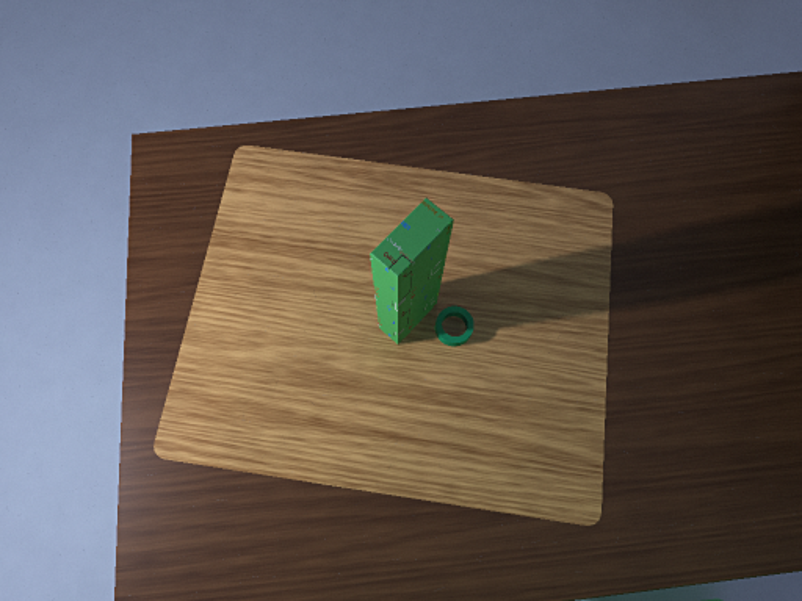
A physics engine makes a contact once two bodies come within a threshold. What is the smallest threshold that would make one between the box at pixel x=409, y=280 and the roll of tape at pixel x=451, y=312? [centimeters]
1.4 cm
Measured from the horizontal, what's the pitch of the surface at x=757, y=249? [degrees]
0 degrees
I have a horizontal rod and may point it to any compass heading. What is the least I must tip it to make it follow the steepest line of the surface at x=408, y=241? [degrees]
0 degrees
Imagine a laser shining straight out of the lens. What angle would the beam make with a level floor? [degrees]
72 degrees
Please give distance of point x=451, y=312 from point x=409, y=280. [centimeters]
19.4 cm
